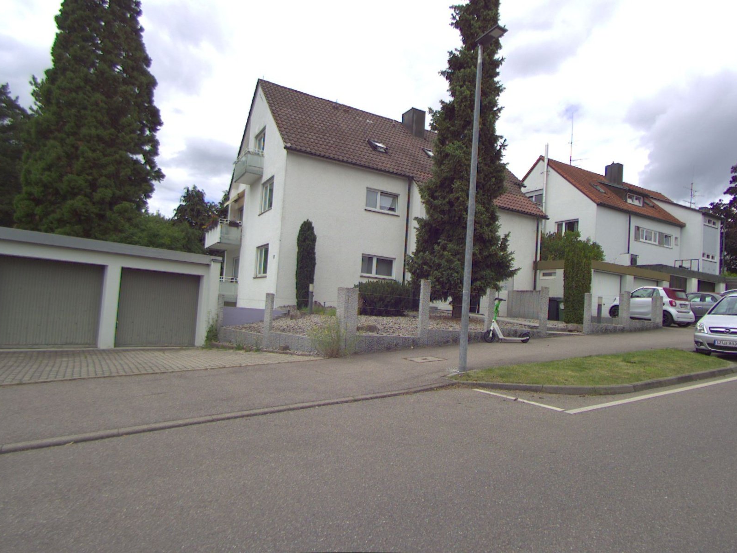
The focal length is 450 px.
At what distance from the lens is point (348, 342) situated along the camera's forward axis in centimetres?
973

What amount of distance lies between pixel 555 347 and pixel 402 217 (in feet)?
34.7

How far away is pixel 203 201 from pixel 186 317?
2167cm

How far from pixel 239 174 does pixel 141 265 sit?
31.4 ft

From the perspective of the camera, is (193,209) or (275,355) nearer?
(275,355)

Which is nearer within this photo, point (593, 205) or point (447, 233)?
point (447, 233)

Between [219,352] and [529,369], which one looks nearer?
[529,369]

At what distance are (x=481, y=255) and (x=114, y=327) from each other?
423 inches

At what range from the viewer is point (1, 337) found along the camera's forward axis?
34.3 ft

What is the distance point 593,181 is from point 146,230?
3157 centimetres

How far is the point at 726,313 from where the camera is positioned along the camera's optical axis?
37.1ft

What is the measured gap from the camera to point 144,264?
12.6 m

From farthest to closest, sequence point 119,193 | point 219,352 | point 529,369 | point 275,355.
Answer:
point 119,193, point 219,352, point 275,355, point 529,369

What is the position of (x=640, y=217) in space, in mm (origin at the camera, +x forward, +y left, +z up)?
(34062, -20027, 4179)

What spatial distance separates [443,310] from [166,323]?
378 inches

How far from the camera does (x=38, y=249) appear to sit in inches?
424

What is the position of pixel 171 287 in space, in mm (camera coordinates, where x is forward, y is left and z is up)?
(13375, 5891, -326)

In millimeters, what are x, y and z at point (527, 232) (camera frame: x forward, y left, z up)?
(23114, -8002, 2154)

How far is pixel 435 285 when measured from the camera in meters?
14.0

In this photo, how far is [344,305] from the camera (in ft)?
32.8

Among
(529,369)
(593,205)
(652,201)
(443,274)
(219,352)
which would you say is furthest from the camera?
(652,201)

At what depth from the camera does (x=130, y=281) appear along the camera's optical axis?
1250 cm

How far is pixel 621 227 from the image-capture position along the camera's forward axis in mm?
32827
